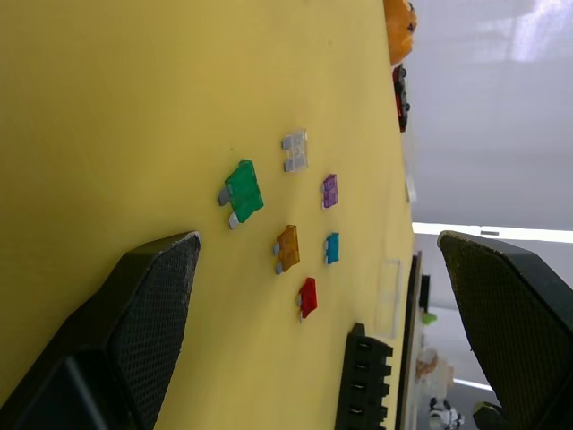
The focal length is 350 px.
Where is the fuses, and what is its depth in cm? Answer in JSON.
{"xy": [286, 246], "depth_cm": 15.6}
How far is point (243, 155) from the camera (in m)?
0.126
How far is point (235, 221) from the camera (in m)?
0.119
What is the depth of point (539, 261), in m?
0.069
